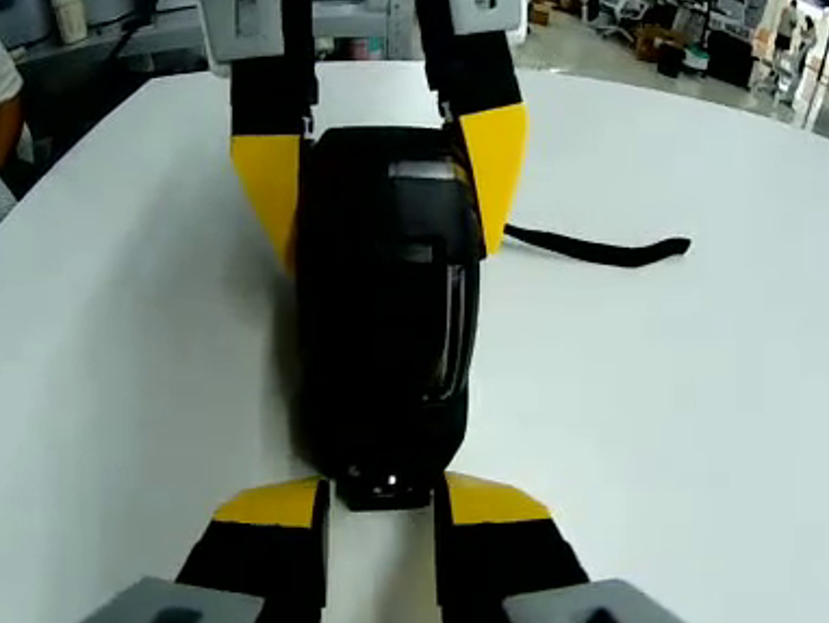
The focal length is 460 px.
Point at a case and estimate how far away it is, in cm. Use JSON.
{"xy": [380, 302], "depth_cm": 9.5}
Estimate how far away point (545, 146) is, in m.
0.305
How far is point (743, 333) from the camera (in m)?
0.172
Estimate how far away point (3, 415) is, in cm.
12.9
